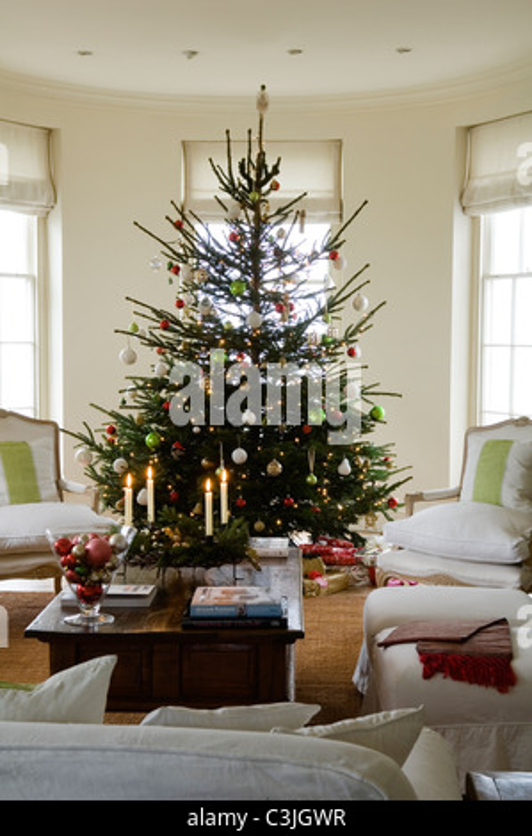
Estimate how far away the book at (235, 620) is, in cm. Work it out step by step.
Opposite edges: (183, 618), (287, 621)
True span ≈ 32.0 cm
Span in pixels = √((287 − 183)² + (621 − 618)²) = 104 px
Focal length ≈ 1040 px
Distance = focal length × true span ÷ span in pixels = 1040 × 32.0 ÷ 104 = 320.0 cm
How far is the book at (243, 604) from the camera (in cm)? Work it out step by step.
Opposite edges: (190, 602), (286, 602)
True span ≈ 30.0 cm
Span in pixels = 286 − 190 = 96 px
Distance = focal length × true span ÷ span in pixels = 1040 × 30.0 ÷ 96 = 325.0 cm
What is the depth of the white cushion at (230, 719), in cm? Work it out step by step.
Opposite edges: (141, 721), (315, 716)
True span ≈ 30.4 cm
Span in pixels = √((315 − 141)² + (721 − 716)²) = 174 px
Distance = focal length × true span ÷ span in pixels = 1040 × 30.4 ÷ 174 = 181.7 cm
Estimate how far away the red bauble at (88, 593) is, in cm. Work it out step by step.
Opposite edges: (75, 592), (104, 592)
True span ≈ 9.0 cm
Span in pixels = 104 − 75 = 29 px
Distance = focal length × true span ÷ span in pixels = 1040 × 9.0 ÷ 29 = 322.8 cm
